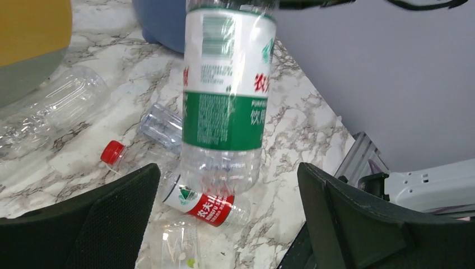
Q1. How far would the fingers have to move in a straight line to touch the blue bin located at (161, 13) (m)? Round it.
A1. 0.36 m

